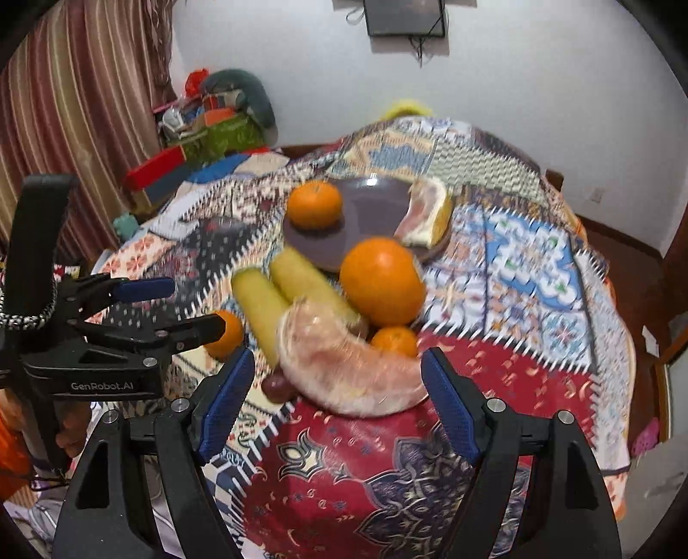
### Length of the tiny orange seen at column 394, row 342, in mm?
30 mm.

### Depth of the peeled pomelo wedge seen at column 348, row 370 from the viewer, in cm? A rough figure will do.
15 cm.

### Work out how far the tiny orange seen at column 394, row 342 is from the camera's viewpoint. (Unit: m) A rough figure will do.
0.17 m.

